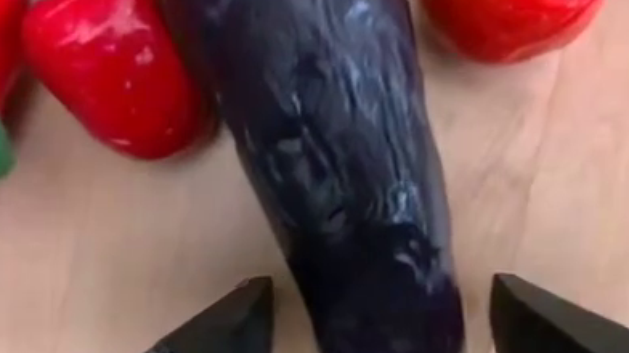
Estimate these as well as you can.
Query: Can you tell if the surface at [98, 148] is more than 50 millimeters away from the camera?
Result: yes
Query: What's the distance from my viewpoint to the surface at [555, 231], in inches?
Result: The surface at [555, 231] sits about 4.6 inches away.
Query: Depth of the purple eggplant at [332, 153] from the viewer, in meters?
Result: I'd say 0.081 meters.
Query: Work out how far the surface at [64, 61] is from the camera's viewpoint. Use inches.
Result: 3.9 inches from the camera.
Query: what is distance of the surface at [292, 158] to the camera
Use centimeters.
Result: 8.3 centimeters.
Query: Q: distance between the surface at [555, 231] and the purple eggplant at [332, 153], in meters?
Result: About 0.064 meters.
